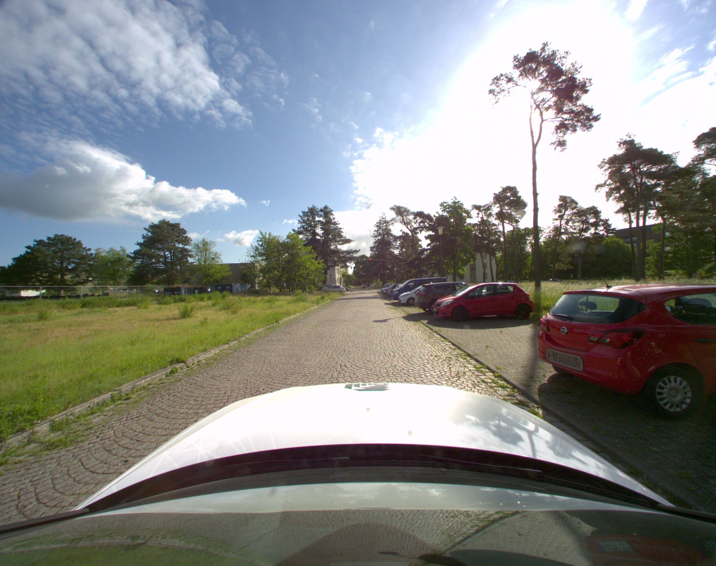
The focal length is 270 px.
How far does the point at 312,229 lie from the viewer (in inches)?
2632

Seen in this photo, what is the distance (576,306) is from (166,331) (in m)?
11.5

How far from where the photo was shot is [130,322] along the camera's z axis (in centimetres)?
1189

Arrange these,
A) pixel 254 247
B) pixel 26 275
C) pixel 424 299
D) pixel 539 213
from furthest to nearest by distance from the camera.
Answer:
pixel 26 275
pixel 254 247
pixel 539 213
pixel 424 299

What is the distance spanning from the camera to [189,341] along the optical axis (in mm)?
7096

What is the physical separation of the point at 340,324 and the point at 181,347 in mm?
5357

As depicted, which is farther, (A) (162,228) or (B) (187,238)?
(B) (187,238)

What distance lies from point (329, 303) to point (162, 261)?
6505 centimetres

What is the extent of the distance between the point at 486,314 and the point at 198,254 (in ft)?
240

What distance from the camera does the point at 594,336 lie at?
3.40 m

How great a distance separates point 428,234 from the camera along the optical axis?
148 feet

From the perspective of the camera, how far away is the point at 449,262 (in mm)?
69020

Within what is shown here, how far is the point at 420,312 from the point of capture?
14617 mm

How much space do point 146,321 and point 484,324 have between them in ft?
50.6

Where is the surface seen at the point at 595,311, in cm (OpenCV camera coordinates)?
(339, 43, 390)

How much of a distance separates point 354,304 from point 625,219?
47264 millimetres

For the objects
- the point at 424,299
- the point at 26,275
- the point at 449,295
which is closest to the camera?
the point at 449,295

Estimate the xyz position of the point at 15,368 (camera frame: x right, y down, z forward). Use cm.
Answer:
(-659, 163, 508)

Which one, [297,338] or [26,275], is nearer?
[297,338]

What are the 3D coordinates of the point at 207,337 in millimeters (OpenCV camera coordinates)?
(-4317, 1521, 7443)

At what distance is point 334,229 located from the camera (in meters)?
65.5

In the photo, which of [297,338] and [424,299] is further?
[424,299]

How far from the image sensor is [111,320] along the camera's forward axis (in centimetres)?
1411
